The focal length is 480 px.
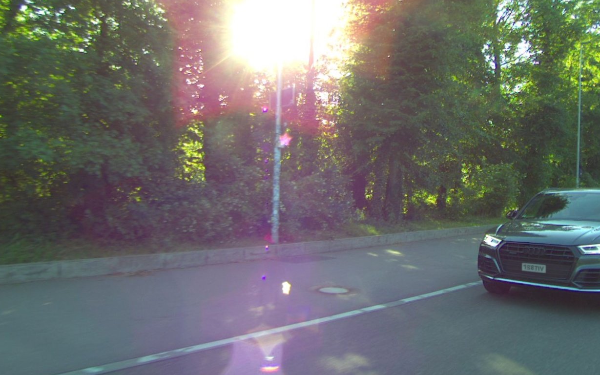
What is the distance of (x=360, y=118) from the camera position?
17.7 meters

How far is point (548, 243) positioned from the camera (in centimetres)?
683

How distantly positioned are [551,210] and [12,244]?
32.6ft

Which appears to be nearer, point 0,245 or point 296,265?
point 0,245

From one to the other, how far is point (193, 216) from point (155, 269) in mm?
1693

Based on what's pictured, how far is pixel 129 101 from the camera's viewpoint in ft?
33.8

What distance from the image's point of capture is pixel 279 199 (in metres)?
12.6

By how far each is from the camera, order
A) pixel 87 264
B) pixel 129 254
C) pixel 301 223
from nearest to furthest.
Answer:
pixel 87 264
pixel 129 254
pixel 301 223

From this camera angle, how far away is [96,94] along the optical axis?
9.15m

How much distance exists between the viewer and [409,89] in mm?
16632

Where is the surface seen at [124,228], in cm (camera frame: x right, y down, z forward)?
(-360, 81, 969)

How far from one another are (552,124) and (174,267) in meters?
29.4

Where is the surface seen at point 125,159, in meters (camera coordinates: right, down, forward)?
(-3.23, -0.49, 8.75)

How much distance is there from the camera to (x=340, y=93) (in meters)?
19.7

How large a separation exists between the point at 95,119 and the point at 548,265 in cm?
939

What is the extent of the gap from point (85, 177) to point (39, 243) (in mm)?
1487

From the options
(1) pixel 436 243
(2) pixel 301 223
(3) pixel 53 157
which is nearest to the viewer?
(3) pixel 53 157

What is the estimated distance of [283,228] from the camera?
1225cm

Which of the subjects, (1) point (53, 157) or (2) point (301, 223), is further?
(2) point (301, 223)

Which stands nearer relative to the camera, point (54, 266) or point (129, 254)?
point (54, 266)

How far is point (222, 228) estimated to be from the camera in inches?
437

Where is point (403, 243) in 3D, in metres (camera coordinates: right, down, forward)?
(3.19, 1.69, 15.43)

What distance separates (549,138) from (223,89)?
81.3 feet
